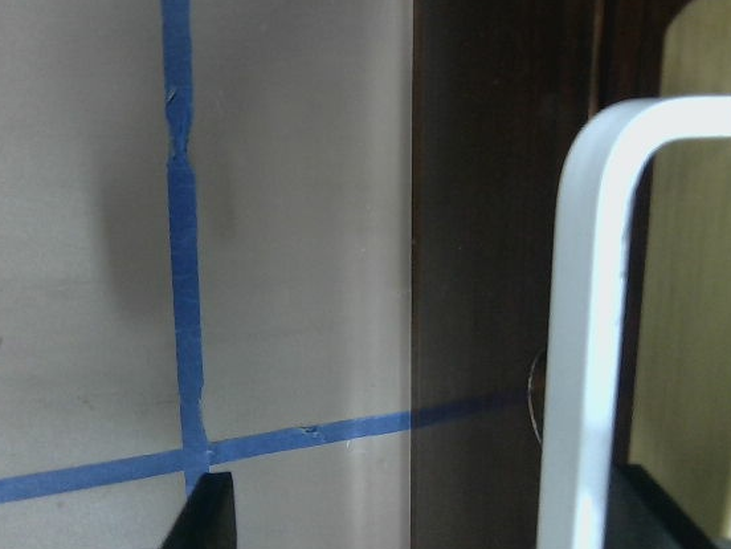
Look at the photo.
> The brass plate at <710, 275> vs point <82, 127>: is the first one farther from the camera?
no
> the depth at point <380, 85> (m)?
0.255
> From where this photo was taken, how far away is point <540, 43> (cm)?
17.8
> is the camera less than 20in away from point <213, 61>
yes
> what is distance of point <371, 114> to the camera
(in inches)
10.1
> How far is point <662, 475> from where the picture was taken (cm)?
14.0
